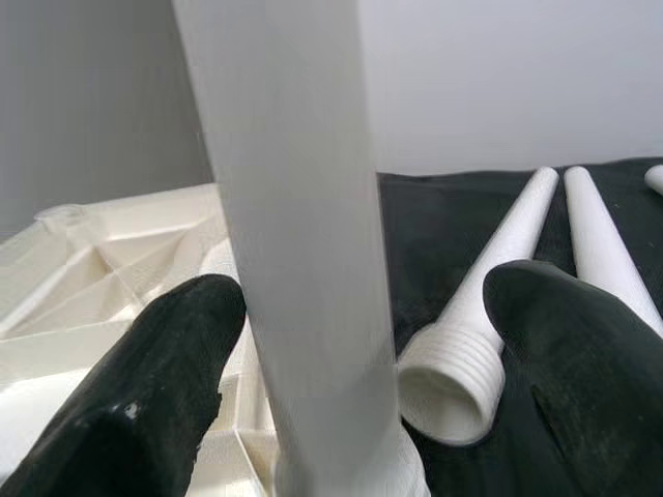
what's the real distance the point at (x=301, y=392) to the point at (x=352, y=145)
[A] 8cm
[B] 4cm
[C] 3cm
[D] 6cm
D
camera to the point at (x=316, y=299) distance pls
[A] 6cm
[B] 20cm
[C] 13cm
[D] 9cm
D
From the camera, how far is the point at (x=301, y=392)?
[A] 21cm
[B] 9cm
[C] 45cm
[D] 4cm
B
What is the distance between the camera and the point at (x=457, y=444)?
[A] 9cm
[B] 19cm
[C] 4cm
B
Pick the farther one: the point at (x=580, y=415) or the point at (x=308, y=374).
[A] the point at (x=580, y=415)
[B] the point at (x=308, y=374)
B
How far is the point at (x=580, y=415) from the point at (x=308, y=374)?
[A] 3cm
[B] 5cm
B
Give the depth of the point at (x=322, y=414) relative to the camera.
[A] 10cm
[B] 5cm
A
